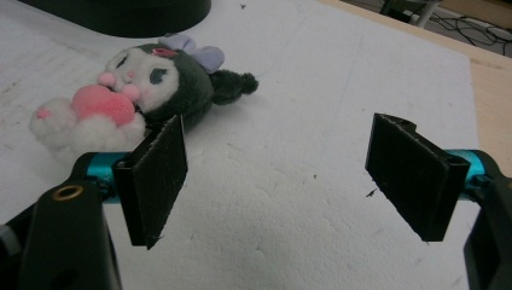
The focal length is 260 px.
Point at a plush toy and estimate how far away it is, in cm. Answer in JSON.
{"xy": [162, 81], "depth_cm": 15.0}
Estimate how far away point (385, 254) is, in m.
0.156
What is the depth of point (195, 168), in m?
0.175
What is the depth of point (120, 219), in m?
0.145
